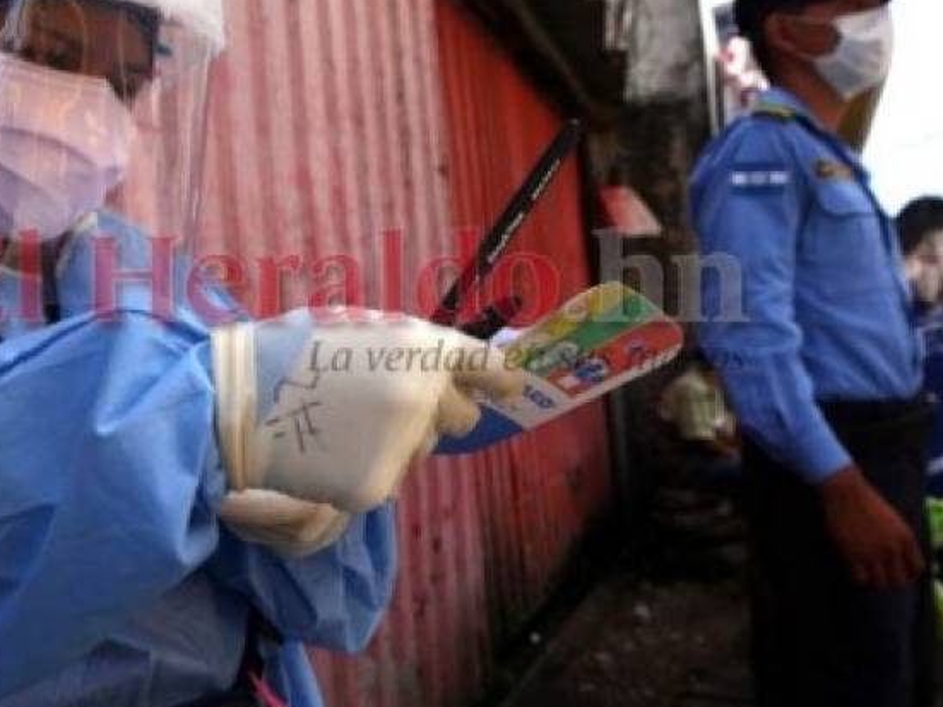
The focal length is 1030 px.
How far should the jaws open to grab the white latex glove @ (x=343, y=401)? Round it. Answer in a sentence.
I'd estimate 9 cm.

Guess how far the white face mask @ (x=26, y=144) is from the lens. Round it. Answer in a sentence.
It's roughly 68 cm from the lens.

